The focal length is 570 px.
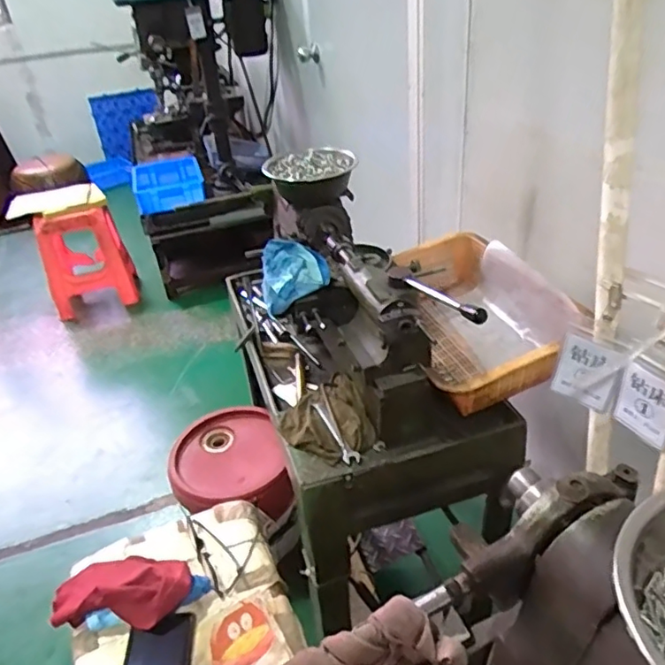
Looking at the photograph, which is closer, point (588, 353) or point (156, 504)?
point (588, 353)

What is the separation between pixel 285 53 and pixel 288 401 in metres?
1.978

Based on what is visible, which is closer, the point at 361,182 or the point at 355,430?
the point at 355,430

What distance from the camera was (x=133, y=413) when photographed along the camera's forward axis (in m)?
2.266

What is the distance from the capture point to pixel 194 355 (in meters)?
2.463

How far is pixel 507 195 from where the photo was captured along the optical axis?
1259 millimetres

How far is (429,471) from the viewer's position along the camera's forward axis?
0.909 meters

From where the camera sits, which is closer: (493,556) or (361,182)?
(493,556)

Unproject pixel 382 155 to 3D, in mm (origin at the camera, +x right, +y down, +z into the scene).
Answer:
(222, -788, 2550)

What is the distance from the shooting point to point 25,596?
1510 mm

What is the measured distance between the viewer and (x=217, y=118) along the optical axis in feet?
8.739

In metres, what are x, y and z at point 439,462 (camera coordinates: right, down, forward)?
(0.168, 0.206, 0.907)

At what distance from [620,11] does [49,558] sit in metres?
1.815

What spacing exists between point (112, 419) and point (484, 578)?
2014 mm

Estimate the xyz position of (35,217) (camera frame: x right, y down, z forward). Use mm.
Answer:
(-1298, -505, 2511)

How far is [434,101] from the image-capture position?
1458 mm

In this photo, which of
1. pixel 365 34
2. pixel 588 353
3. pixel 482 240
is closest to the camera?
pixel 588 353

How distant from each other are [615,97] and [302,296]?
567 mm

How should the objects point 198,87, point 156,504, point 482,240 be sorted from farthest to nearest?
1. point 198,87
2. point 156,504
3. point 482,240

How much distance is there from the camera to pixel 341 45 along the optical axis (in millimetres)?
2115

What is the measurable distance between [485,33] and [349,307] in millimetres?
634

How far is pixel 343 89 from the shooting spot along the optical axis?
7.445 ft

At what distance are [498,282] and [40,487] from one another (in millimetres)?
1529
